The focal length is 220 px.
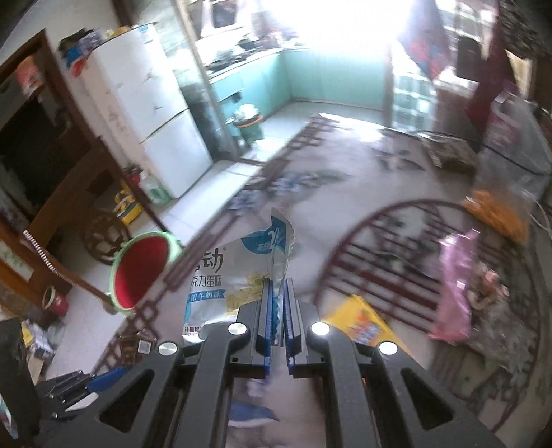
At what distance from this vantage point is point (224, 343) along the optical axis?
6.8cm

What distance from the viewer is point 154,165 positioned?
1447 millimetres

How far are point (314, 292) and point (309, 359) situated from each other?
0.729 ft

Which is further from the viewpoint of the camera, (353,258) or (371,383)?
(353,258)

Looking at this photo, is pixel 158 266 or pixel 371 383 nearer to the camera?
pixel 371 383

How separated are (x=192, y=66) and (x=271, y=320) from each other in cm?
181.0

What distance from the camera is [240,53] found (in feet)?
5.80

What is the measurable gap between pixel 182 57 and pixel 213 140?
0.85 m

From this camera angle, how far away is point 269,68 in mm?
2035

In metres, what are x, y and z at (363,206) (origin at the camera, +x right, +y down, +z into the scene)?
(0.149, -0.030, 0.354)

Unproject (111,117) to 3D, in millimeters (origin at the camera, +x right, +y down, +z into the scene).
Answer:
(-1251, -832, 1184)

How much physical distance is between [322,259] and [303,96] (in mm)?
2778

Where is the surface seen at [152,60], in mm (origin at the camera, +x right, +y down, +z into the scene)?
(-857, -1155, 1040)

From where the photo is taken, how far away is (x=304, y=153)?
48.0 cm

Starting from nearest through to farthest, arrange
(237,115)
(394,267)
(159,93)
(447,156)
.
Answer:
(394,267) → (447,156) → (159,93) → (237,115)

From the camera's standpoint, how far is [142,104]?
1.15 m

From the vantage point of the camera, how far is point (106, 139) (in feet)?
4.61

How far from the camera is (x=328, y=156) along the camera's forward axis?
0.46m

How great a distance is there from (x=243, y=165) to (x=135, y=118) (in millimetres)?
989

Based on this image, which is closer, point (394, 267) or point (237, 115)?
point (394, 267)

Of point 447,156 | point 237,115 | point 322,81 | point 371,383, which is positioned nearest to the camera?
point 371,383

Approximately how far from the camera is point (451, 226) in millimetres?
289

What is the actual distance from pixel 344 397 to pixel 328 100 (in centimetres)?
285.9
